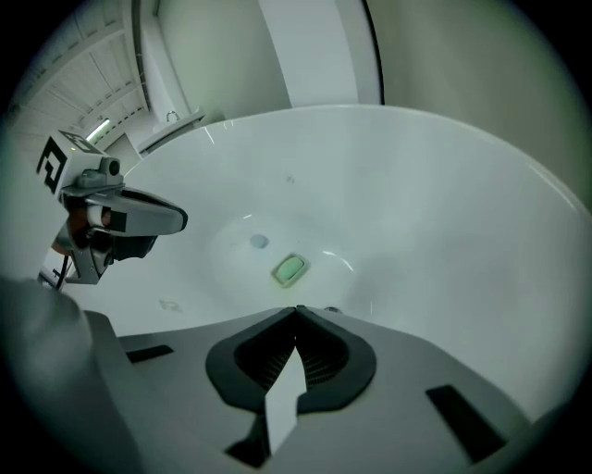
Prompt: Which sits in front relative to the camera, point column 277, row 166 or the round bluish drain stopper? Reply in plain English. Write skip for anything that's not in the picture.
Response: For point column 277, row 166 versus the round bluish drain stopper, closer to the camera is point column 277, row 166.

